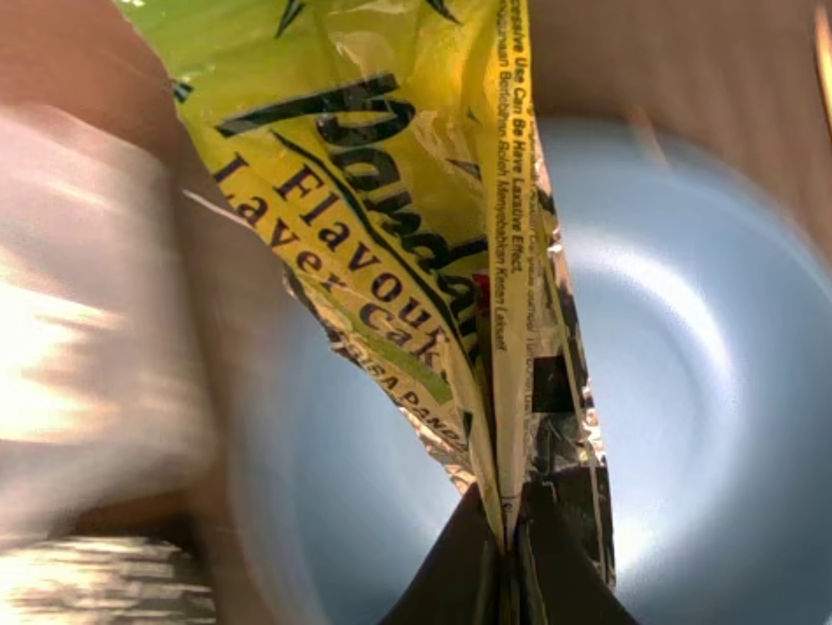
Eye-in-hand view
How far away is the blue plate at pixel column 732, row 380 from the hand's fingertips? Approximately 153 millimeters
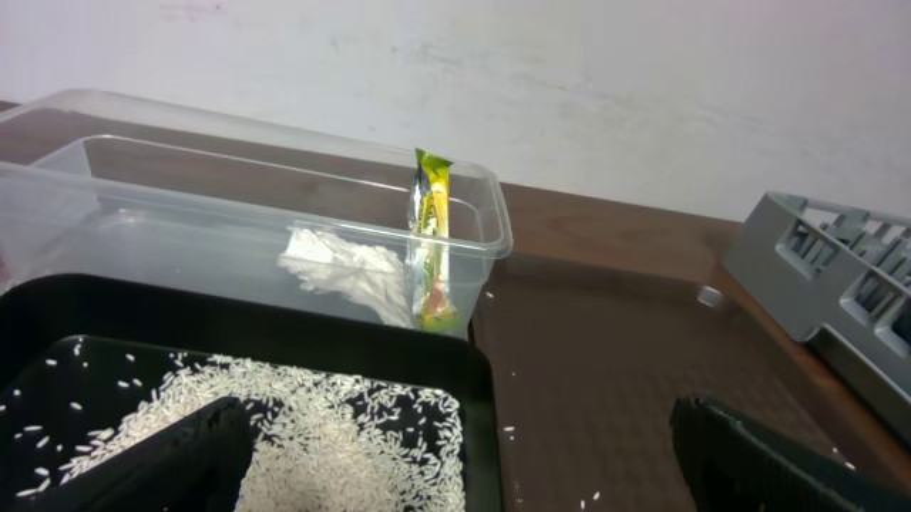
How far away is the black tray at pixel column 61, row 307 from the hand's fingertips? Approximately 284 millimeters
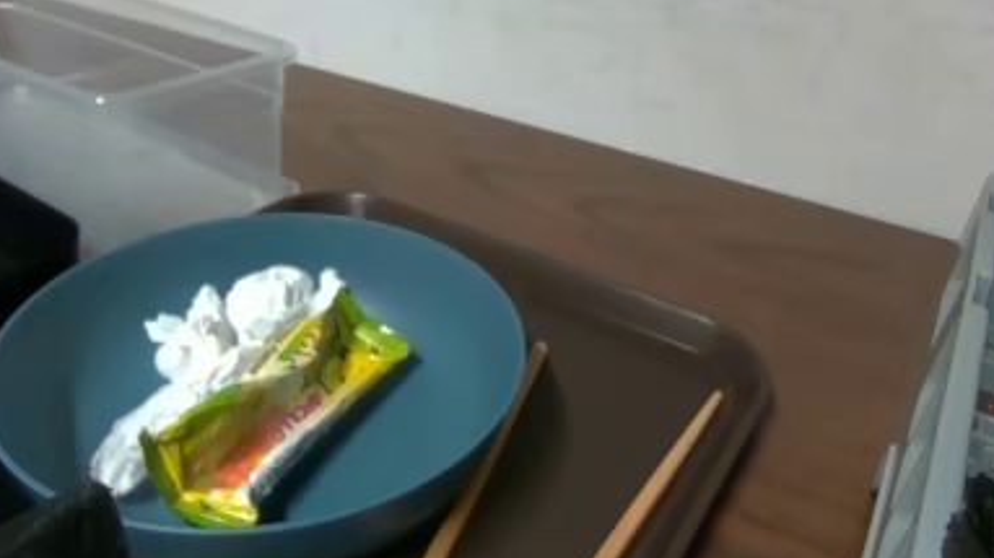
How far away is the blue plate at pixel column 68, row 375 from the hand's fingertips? Approximately 304 millimeters
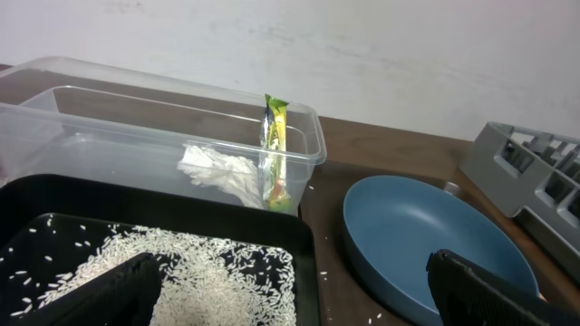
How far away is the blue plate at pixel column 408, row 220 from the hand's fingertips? Approximately 326 millimeters
